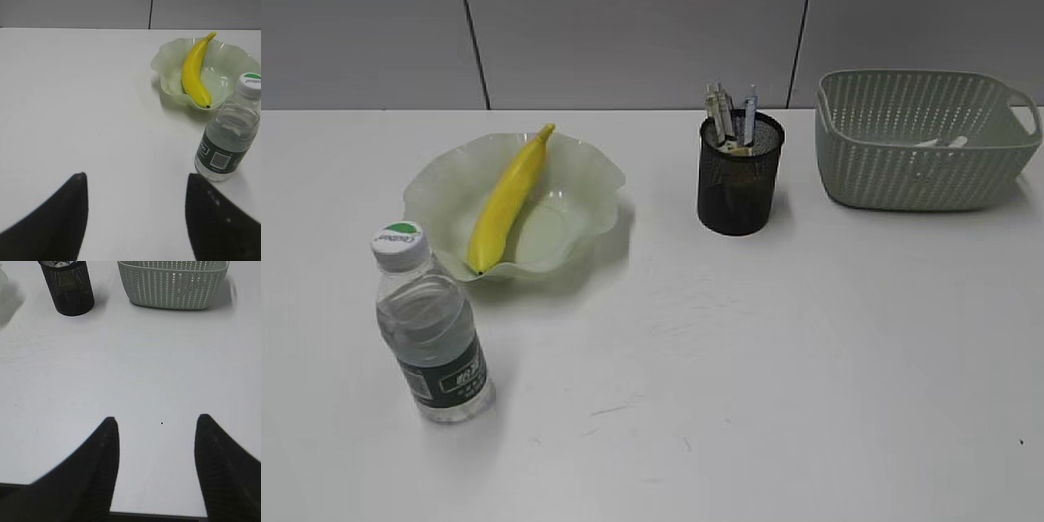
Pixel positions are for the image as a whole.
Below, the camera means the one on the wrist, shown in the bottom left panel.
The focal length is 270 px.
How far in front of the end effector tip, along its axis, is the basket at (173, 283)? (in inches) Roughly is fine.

Roughly 16 inches

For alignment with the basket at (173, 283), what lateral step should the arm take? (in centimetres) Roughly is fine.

Right by 4 centimetres

